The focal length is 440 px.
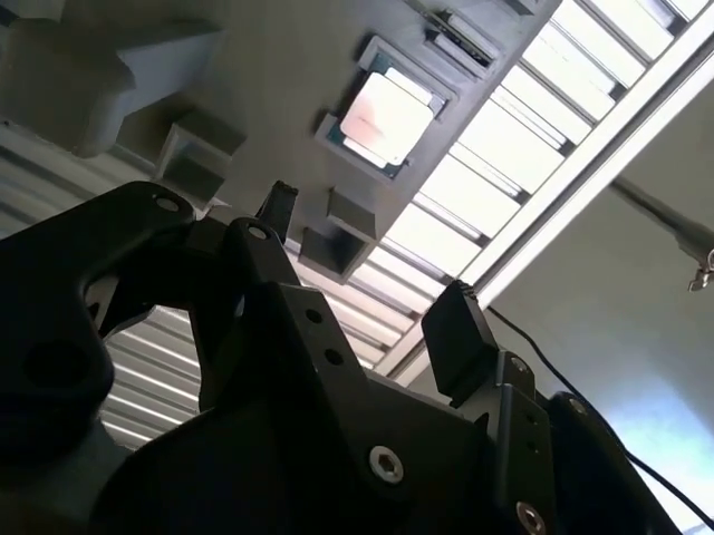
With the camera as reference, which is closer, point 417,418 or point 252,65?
point 417,418

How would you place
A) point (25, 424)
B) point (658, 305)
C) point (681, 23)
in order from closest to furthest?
point (25, 424) < point (681, 23) < point (658, 305)

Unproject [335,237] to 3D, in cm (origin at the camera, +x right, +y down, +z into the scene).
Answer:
(-1.4, -1.9, 30.0)

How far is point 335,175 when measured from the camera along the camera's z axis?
277 millimetres

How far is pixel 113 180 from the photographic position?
0.285 metres

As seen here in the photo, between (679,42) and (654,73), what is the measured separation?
18 mm

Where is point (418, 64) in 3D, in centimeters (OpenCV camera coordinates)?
(3.5, -11.2, 24.3)

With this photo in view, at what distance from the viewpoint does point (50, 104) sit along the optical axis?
12.2cm

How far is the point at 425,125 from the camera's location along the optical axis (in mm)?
248

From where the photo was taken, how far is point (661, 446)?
1.695 m

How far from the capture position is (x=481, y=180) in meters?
0.288

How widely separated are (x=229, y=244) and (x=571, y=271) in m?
1.293

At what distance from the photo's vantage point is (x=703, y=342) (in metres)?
1.408

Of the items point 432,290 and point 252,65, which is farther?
point 432,290

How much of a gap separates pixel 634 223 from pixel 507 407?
1269 millimetres

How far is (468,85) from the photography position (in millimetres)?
248

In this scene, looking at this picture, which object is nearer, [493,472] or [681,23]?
[493,472]

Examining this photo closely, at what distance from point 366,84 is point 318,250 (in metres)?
0.103

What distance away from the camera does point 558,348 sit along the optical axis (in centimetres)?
140.1

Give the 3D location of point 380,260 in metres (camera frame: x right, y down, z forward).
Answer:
(0.018, -0.005, 0.319)

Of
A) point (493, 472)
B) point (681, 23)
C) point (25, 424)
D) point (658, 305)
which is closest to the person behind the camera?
point (25, 424)
